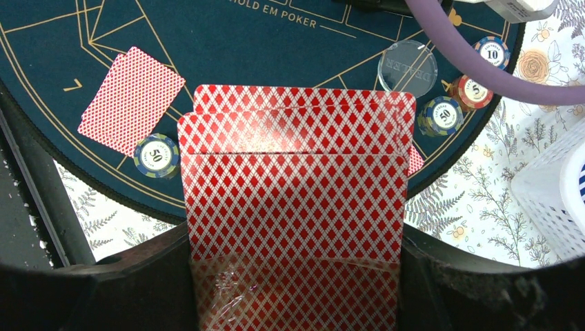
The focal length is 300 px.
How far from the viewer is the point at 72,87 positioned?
28.9cm

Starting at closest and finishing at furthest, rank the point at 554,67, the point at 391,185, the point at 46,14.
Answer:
the point at 391,185
the point at 46,14
the point at 554,67

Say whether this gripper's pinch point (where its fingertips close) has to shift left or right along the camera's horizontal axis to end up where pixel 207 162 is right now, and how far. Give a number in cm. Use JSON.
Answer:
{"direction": "left", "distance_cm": 2.4}

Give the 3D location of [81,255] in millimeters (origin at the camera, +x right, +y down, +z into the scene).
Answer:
(-212, 86, 293)

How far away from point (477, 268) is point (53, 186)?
14.44 inches

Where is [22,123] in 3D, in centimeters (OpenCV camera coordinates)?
(-26.3, -4.4, 28.4)

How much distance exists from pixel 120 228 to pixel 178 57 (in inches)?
7.11

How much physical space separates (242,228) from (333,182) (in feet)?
0.098

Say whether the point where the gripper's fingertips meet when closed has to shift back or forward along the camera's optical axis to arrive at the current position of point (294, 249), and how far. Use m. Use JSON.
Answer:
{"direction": "back", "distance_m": 0.062}

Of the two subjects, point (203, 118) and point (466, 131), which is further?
point (466, 131)

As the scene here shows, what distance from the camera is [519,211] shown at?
335 mm

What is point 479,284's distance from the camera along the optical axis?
1.99 inches

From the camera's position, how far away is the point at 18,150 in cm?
29.6

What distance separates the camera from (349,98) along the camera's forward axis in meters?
0.082

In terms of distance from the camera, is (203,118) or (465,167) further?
(465,167)

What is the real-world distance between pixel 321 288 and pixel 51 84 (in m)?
0.337

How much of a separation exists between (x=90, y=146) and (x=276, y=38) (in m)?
0.214

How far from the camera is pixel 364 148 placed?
3.26 inches

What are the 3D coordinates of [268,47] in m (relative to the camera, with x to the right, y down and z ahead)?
(-0.028, -0.126, 0.309)

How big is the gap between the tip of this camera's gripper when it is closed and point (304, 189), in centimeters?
6.6

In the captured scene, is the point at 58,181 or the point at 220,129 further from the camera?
the point at 58,181

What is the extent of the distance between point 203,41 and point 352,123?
10.74 inches

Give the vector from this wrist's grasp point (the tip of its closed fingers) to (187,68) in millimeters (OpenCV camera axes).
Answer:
(-109, -120, 151)

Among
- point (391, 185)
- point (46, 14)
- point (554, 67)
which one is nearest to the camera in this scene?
point (391, 185)

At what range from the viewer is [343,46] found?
1.040 ft

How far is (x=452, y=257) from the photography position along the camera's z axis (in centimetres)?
7.5

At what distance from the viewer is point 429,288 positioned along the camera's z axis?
0.070 meters
